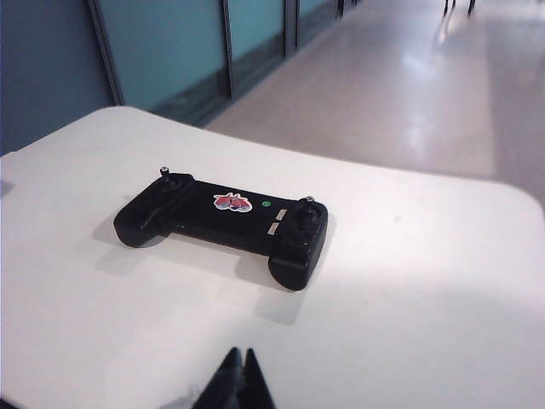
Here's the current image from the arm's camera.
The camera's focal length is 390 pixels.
Judging by eye, the spot at (412,135) is 7.6 ft from the camera.
The distance between the lens and the spot at (77,303) is 1.2 ft.
The spot at (236,58) appears at a camera distance of 8.9 ft.
Compared with the spot at (200,37), the spot at (424,76) is farther from the lens by 3.1 ft.
